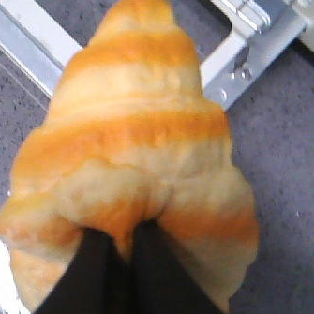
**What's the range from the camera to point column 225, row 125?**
about 13.3 cm

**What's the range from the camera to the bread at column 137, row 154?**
about 11.6 cm

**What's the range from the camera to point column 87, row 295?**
about 8.1 cm

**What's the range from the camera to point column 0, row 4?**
about 29.8 cm

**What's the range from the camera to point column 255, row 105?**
about 35.0 cm

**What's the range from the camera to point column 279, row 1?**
about 32.0 cm

